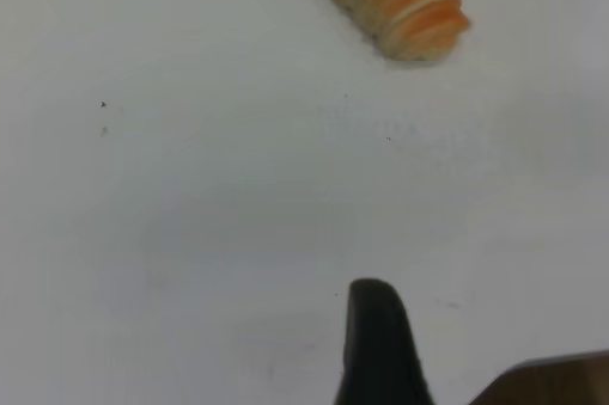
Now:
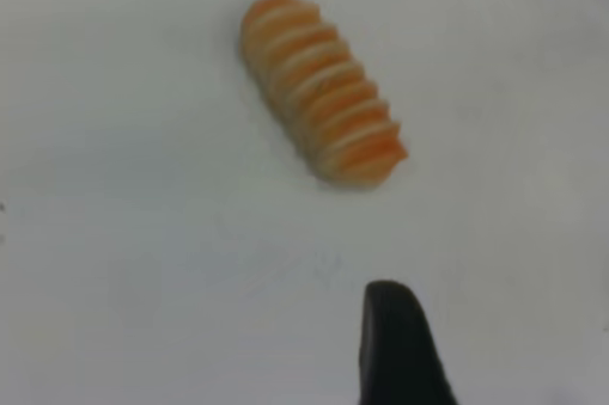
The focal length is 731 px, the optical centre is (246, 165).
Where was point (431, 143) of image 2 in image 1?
[495, 19]
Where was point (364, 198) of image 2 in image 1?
[432, 72]
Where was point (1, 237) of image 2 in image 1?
[102, 128]
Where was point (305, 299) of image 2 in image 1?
[381, 162]
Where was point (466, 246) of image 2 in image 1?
[536, 106]
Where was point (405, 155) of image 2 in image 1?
[467, 24]
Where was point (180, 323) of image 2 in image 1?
[265, 189]
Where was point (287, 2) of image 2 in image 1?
out of view
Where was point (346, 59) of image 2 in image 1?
out of view
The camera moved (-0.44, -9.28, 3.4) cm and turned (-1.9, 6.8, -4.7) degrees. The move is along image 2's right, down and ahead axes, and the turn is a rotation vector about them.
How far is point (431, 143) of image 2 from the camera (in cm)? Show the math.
Same point in image 1: (495, 19)
Lens distortion: small
Corrected for the turn = (495, 19) rotated by (1.9, -6.8, 4.7) degrees = (415, 16)
Shift in y = 16 - 143 = -127 px
Pixels from centre = 16 - 165 = -149 px
Depth = (focal length · move down - pixels from centre · move ahead) / shift = (731 · (-9.28) - (-149) · 3.4) / (-127) = (-6783.68 - (-506.6)) / (-127) = -6277.08 / (-127) = 49.4 cm
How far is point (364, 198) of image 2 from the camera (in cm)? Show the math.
Same point in image 1: (432, 72)
Lens distortion: small
Corrected for the turn = (432, 72) rotated by (1.9, -6.8, 4.7) degrees = (350, 61)
Shift in y = 61 - 198 = -137 px
Pixels from centre = 61 - 165 = -104 px
Depth = (focal length · move down - pixels from centre · move ahead) / shift = (731 · (-9.28) - (-104) · 3.4) / (-137) = (-6783.68 - (-353.6)) / (-137) = -6430.08 / (-137) = 46.9 cm
